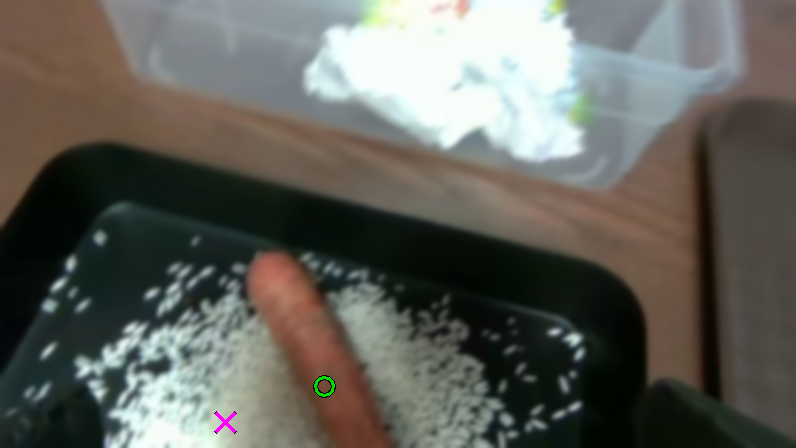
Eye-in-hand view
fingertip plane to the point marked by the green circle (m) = 0.101
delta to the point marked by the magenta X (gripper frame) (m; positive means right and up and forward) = (-0.057, -0.109, +0.101)
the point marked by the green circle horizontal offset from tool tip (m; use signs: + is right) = -0.016
